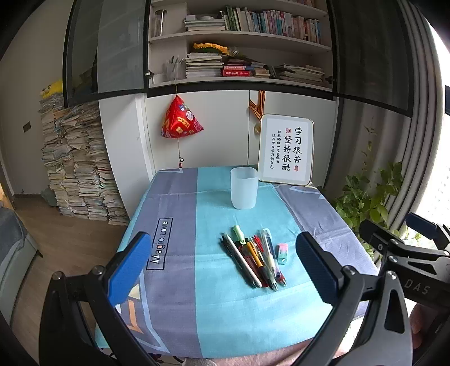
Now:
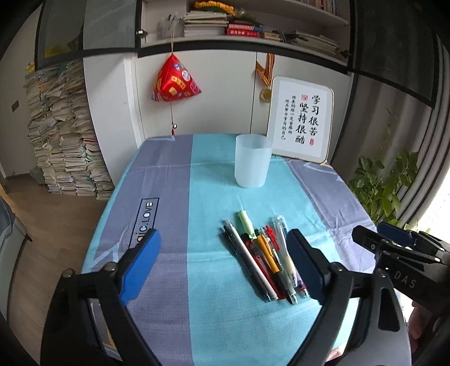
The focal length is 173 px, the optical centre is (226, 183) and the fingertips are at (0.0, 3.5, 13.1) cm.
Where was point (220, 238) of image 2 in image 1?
[219, 245]
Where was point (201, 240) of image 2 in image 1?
[206, 246]
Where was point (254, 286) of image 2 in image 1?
[244, 277]
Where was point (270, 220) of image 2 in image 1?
[258, 231]
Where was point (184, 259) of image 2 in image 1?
[192, 259]
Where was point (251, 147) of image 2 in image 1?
[243, 177]
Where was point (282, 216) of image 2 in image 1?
[267, 229]
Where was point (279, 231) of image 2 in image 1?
[264, 239]
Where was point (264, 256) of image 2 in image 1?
[251, 256]
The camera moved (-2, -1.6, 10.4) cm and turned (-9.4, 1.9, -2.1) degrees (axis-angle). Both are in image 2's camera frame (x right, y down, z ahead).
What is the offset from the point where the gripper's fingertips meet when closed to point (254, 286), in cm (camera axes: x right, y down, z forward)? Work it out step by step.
Same point in image 1: (244, 277)
Lens distortion: significant, but it mostly cancels in the depth
Without the rotation = (244, 277) rotated by (9.4, -1.9, 2.1) degrees = (234, 243)
Parallax in y = 243 − 286 = -43 px
Pixels from centre = 243 − 183 = 60 px
Depth = (focal length × move down − pixels from centre × move ahead) / parallax = (173 × (-1.6) − 60 × 10.4) / (-43) = (-276.8 − 624) / (-43) = -900.8 / (-43) = 20.9 cm
Right of the camera ≈ 4.0 cm
Down from the camera ≈ 14.3 cm
From the fingertips = (right, down, depth) − fingertips = (4.0, 14.3, 20.9) − (0.0, 3.5, 13.1) = (4.0, 10.8, 7.8) cm
Between the fingers? no
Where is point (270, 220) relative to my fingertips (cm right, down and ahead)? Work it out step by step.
Same point in image 1: (258, 231)
Lens distortion: small
Without the rotation = (258, 231) rotated by (9.4, -1.9, 2.1) degrees = (250, 202)
Parallax in x = 250 − 270 = -20 px
Pixels from centre = 250 − 226 = 24 px
Depth = (focal length × move right − pixels from centre × move ahead) / parallax = (173 × (-2) − 24 × 10.4) / (-20) = (-346 − 249.6) / (-20) = -595.6 / (-20) = 29.8 cm
Right of the camera ≈ 7.9 cm
Down from the camera ≈ 6.5 cm
From the fingertips = (right, down, depth) − fingertips = (7.9, 6.5, 29.8) − (0.0, 3.5, 13.1) = (7.9, 3.0, 16.7) cm
Between the fingers? no
